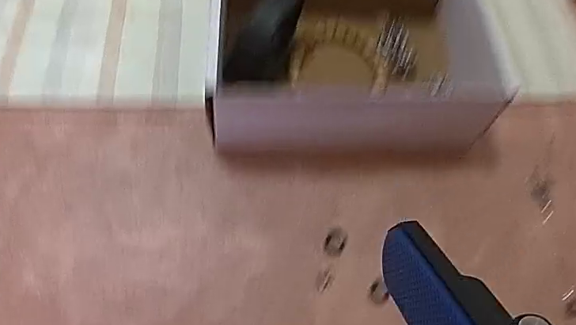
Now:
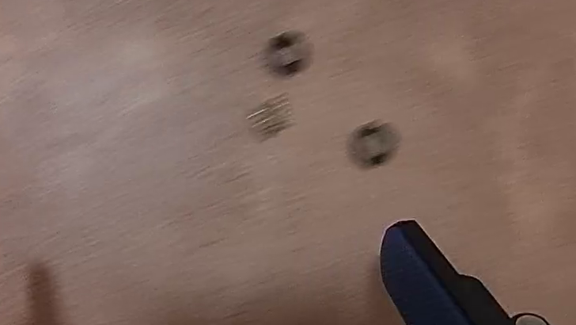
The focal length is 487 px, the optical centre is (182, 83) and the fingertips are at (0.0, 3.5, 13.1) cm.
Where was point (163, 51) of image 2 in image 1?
[264, 242]
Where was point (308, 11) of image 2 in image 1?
[348, 214]
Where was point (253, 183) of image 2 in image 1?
[313, 315]
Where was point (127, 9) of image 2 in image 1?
[241, 216]
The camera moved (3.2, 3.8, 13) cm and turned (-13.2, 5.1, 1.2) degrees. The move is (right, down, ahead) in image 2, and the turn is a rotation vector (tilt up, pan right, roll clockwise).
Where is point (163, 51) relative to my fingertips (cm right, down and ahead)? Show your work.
Same point in image 1: (264, 242)
Lens distortion: too large to triangulate
Depth ~ 16.2 cm
Right of the camera = (x - centre x) * depth / focal length = (163 - 182) * 16.2 / 487 = -0.6 cm
Down from the camera = (y - centre y) * depth / focal length = (51 - 83) * 16.2 / 487 = -1.1 cm
Offset = (right, down, depth) - fingertips = (-0.6, -1.1, 16.2) - (0.0, 3.5, 13.1) = (-0.6, -4.6, 3.1) cm
Is that point where the fingertips would close? no
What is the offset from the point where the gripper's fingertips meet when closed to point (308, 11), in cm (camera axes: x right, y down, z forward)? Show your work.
Same point in image 1: (348, 214)
Lens distortion: too large to triangulate
Depth ~ 16.6 cm
Right of the camera = (x - centre x) * depth / focal length = (308 - 182) * 16.6 / 487 = 4.3 cm
Down from the camera = (y - centre y) * depth / focal length = (11 - 83) * 16.6 / 487 = -2.5 cm
Offset = (right, down, depth) - fingertips = (4.3, -2.5, 16.6) - (0.0, 3.5, 13.1) = (4.3, -6.0, 3.5) cm
Is that point where the fingertips would close? no
